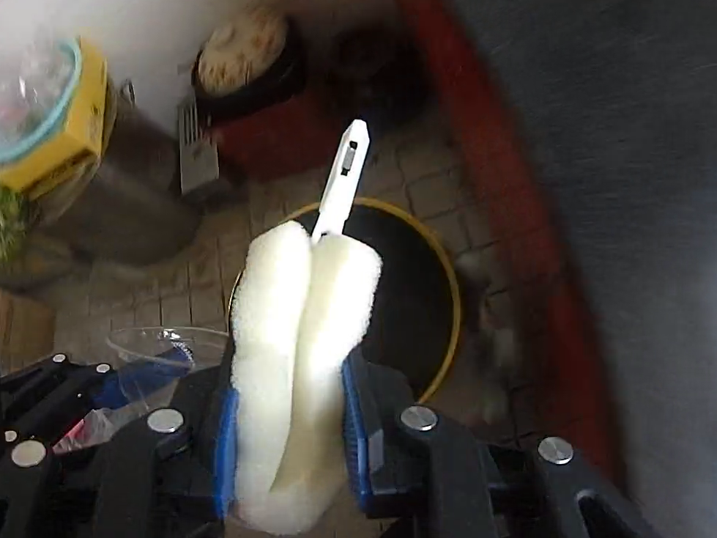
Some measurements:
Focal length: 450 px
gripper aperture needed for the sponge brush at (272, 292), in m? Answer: 0.014 m
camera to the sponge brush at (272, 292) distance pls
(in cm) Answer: 10.5 cm
